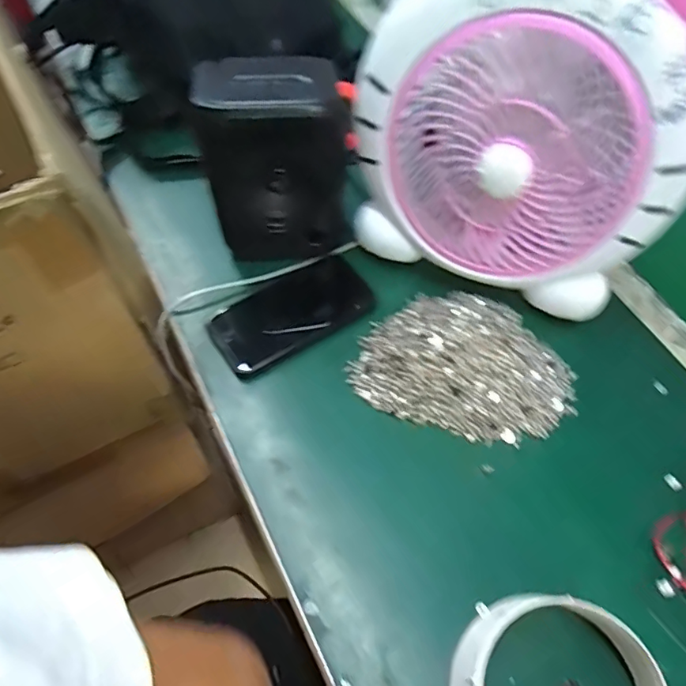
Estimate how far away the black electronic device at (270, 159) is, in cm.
45.9
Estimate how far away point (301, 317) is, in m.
0.47
